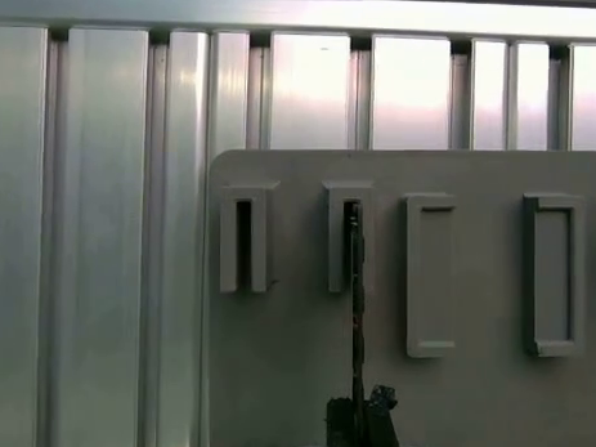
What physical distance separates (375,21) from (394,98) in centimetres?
3.1

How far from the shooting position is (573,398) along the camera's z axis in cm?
19.4

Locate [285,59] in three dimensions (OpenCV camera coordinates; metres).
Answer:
(-0.005, -0.063, 0.195)

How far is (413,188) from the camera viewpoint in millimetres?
191

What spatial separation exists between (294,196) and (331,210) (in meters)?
0.018

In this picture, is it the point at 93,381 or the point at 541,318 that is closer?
the point at 541,318

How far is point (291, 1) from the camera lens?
0.194m

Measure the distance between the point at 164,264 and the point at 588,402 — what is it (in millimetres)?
172

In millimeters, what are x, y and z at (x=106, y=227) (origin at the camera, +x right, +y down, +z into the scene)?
(-74, 1, 200)

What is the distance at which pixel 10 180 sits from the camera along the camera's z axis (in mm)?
200

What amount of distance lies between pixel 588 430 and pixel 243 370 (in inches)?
5.31

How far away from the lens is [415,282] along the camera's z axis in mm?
182

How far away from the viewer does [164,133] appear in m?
0.199

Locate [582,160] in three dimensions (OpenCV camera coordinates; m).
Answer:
(0.109, -0.024, 0.190)

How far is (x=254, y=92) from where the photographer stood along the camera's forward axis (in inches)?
7.83

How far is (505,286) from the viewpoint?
0.628 feet

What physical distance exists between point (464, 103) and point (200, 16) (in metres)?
0.109

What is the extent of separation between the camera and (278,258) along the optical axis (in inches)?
7.62

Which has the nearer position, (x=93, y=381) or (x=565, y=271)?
(x=565, y=271)

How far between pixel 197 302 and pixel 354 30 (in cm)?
12.2
